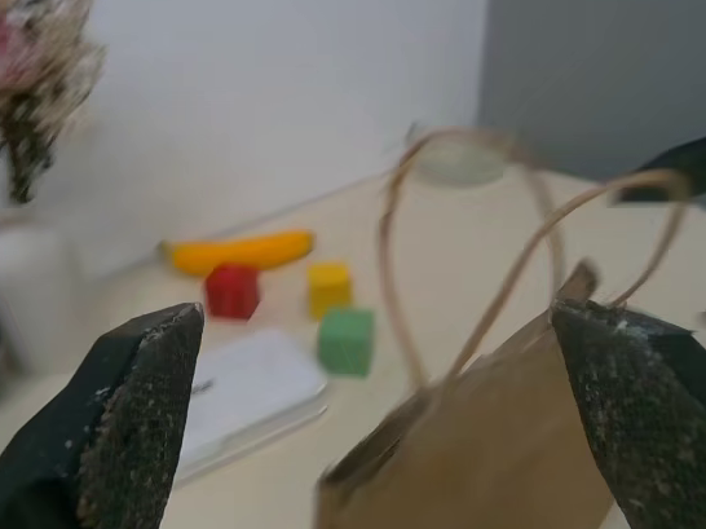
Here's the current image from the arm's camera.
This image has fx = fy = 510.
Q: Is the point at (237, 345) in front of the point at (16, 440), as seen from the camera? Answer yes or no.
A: no
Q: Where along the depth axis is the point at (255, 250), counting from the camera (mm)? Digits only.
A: 576
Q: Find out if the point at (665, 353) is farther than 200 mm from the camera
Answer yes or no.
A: no
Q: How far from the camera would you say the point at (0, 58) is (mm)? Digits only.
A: 315
